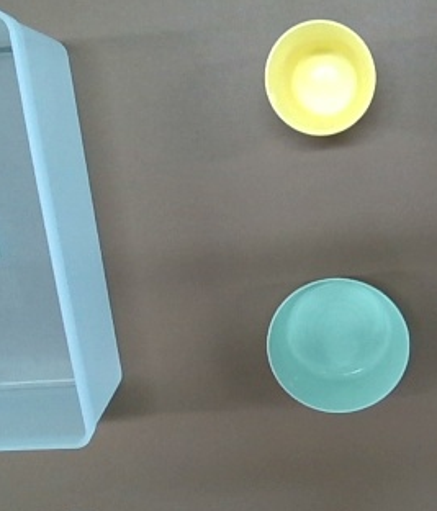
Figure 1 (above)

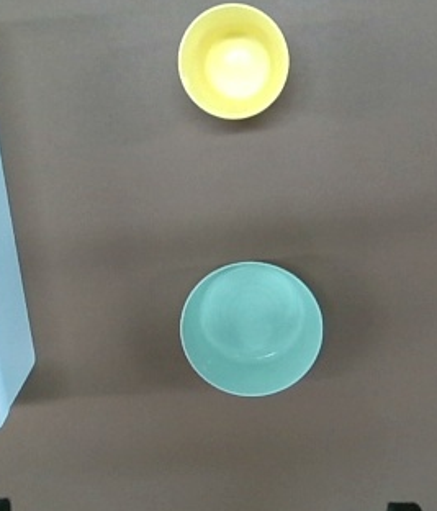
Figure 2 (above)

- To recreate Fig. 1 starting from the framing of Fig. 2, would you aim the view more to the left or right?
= left
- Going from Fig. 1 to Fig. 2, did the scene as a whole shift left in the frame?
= yes
